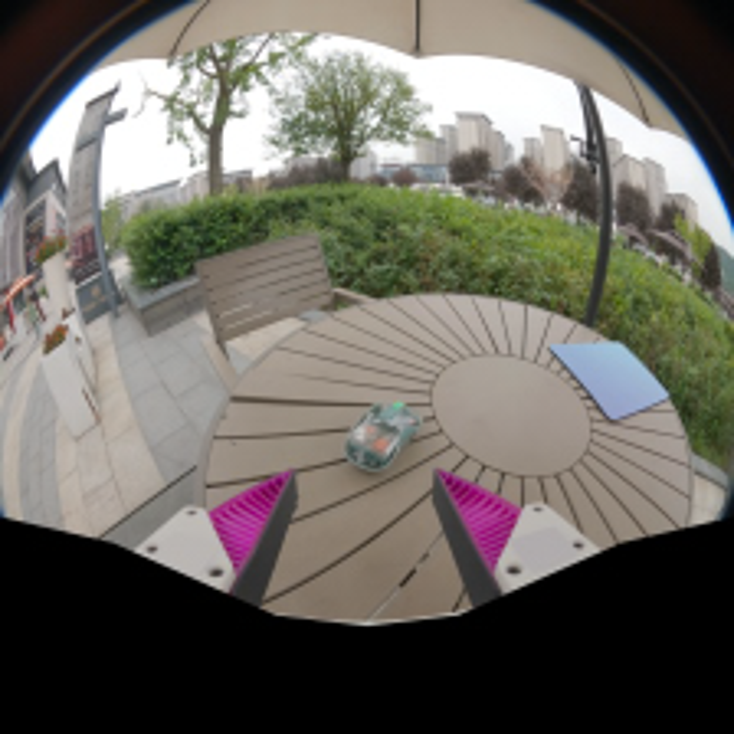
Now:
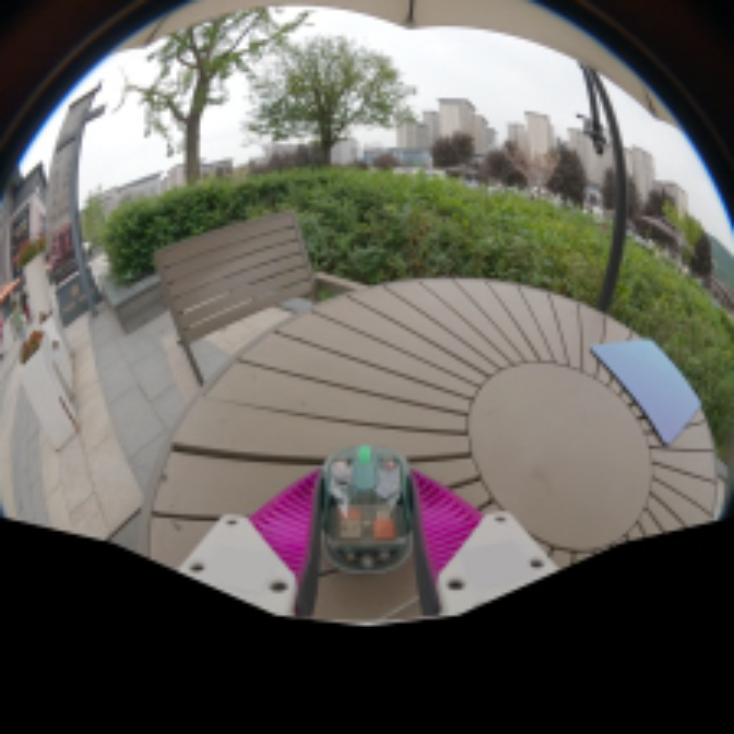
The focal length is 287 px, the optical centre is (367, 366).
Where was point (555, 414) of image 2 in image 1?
[501, 387]
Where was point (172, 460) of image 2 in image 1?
[230, 409]
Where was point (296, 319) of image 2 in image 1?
[316, 323]
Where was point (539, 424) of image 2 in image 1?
[485, 392]
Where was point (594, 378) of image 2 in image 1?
[546, 368]
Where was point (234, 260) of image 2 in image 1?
[265, 273]
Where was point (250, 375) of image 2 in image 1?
[287, 356]
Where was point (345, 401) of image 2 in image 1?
[352, 372]
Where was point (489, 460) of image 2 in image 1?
[443, 409]
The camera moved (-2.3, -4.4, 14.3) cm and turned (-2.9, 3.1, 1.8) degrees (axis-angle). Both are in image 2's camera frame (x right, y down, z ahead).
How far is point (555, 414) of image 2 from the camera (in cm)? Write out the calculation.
Same point in image 1: (501, 387)
Lens distortion: too large to triangulate
Estimated depth ≈ 24.8 cm
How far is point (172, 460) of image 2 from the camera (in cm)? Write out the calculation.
Same point in image 1: (230, 409)
Lens distortion: too large to triangulate
Estimated depth ≈ 20.8 cm
